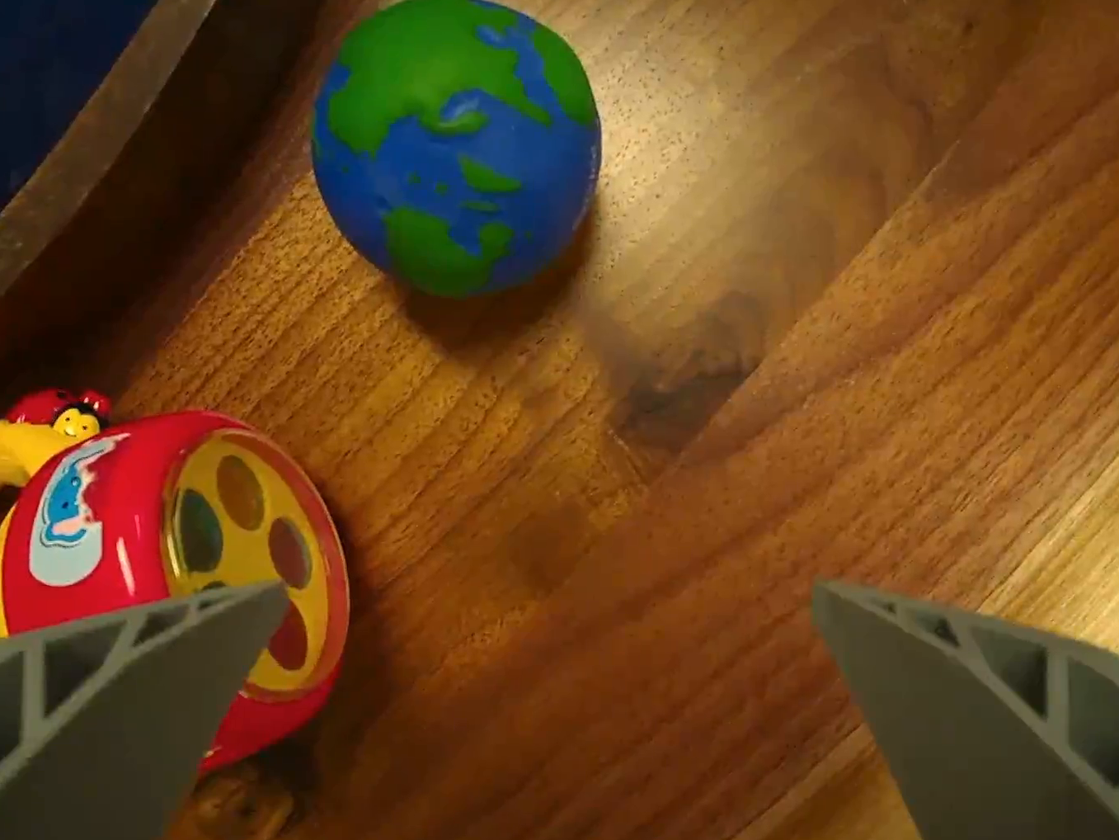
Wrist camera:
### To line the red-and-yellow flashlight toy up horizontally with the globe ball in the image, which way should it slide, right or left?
Right.

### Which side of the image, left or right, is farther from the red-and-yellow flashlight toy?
Right.

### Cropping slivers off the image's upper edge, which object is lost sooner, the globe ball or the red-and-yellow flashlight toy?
The globe ball.

